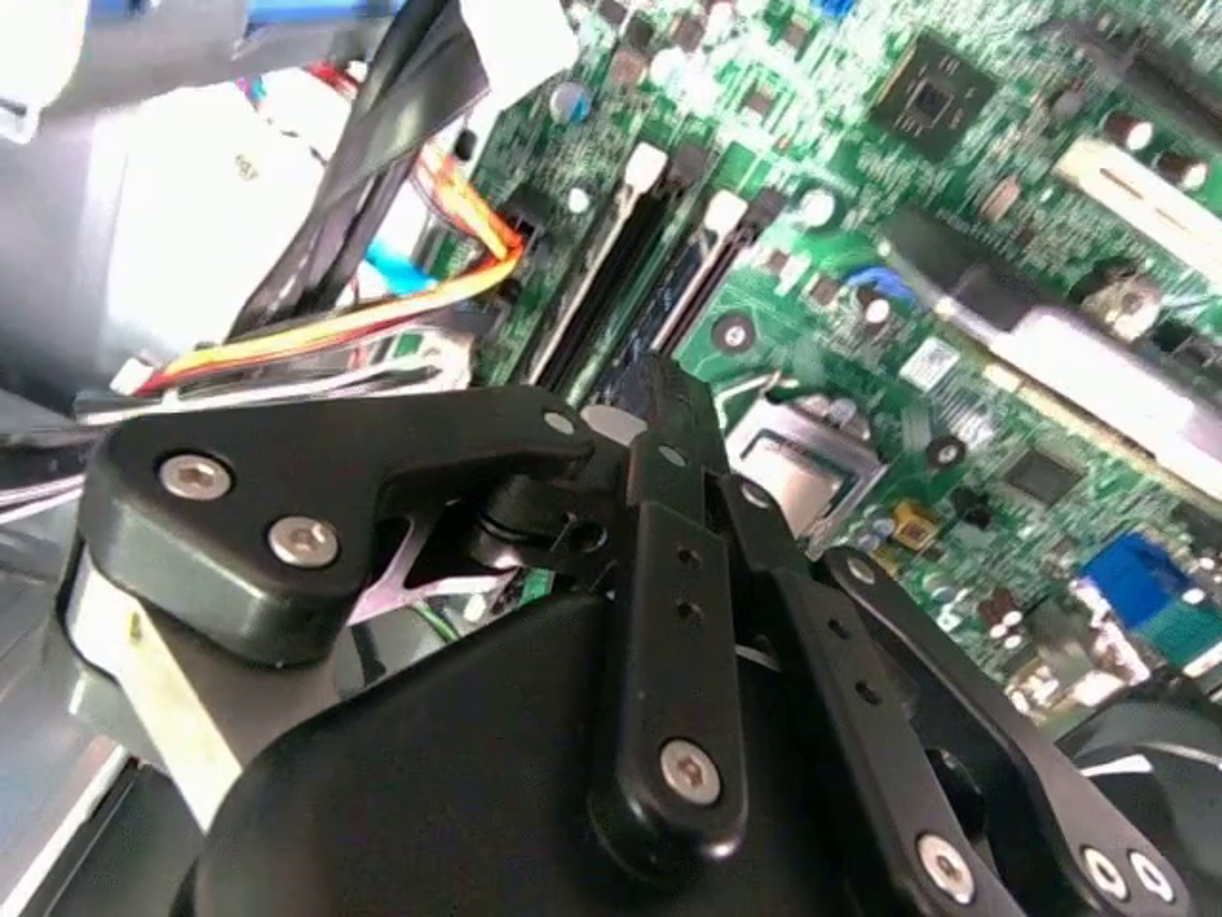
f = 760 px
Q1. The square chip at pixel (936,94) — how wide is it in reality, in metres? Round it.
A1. Around 0.02 m, I'd say.

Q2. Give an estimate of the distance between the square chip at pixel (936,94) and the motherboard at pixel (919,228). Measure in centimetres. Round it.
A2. I'd say 5 cm.

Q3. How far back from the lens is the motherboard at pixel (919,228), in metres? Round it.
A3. Around 0.15 m.

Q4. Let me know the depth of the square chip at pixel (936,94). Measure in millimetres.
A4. 174 mm, roughly.

